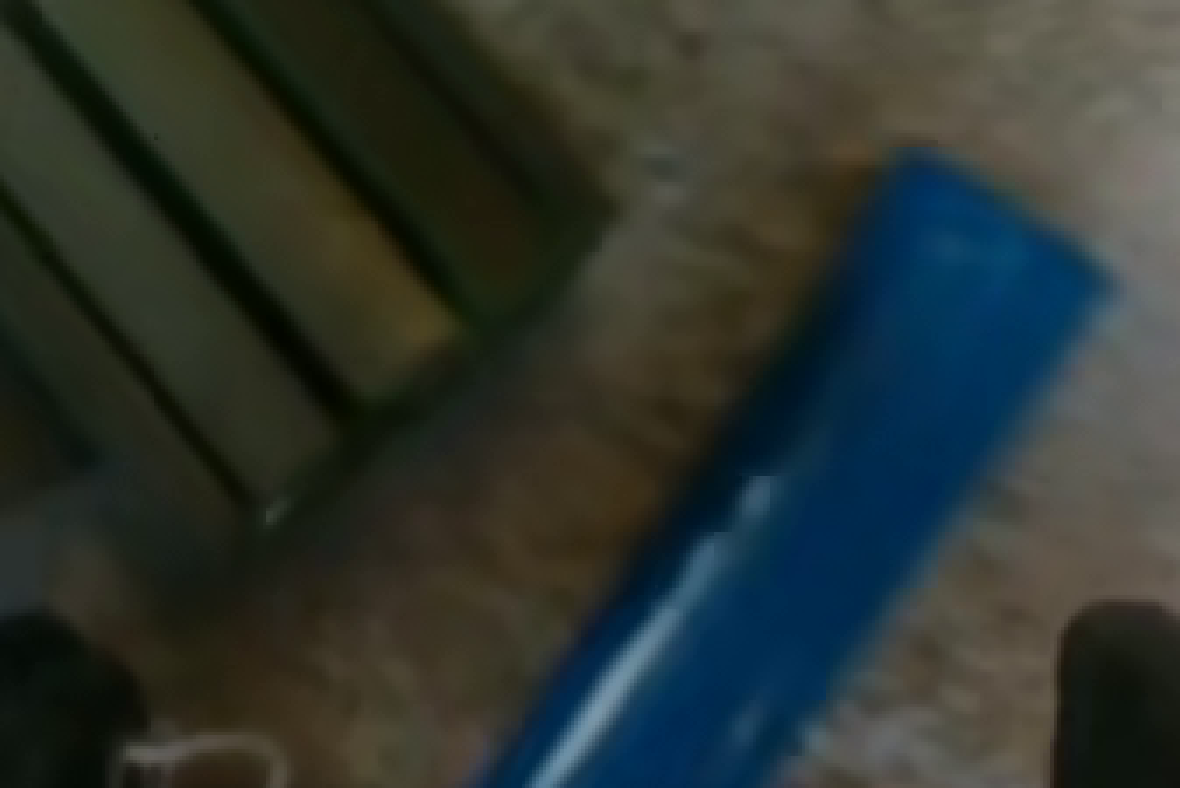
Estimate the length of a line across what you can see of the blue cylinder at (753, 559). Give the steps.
Physical size ~ 1.7 cm
Endpoints: (672, 505), (873, 639)
Size in pixels = sqrt((873 - 672)**2 + (639 - 505)**2) = 242 px
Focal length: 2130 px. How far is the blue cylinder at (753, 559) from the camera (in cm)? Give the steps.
Distance = focal length * physical size / size in pixels = 2130 * 1.7 / 242 = 15.0 cm
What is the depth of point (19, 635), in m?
0.17
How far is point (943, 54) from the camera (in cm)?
16.5
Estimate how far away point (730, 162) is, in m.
0.17
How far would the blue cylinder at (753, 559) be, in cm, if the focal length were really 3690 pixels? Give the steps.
Distance = focal length * physical size / size in pixels = 3690 * 1.7 / 242 = 25.9 cm
